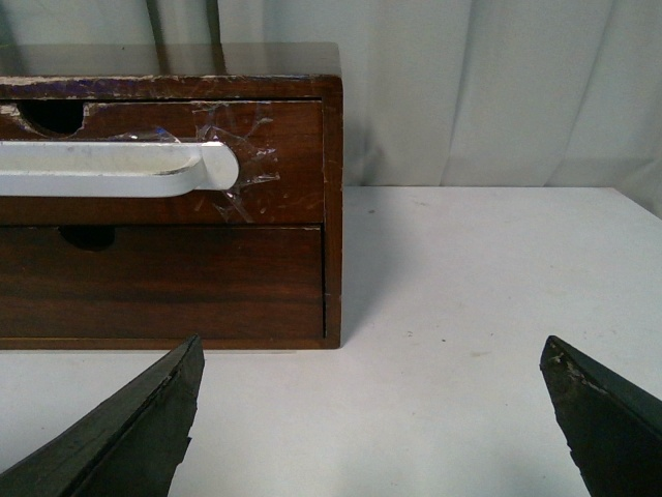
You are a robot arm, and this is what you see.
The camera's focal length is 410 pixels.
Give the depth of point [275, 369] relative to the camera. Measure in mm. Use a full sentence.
The z-distance from the camera to point [275, 369] is 327 mm.

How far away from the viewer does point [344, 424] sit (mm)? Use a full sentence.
Relative to the camera, point [344, 424] sits at a depth of 285 mm.

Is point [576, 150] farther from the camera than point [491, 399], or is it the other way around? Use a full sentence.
Comparing point [491, 399] and point [576, 150], the more distant object is point [576, 150].

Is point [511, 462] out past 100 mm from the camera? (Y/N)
Y

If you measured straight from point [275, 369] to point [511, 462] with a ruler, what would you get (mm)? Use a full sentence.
From point [275, 369] to point [511, 462] it is 177 mm.

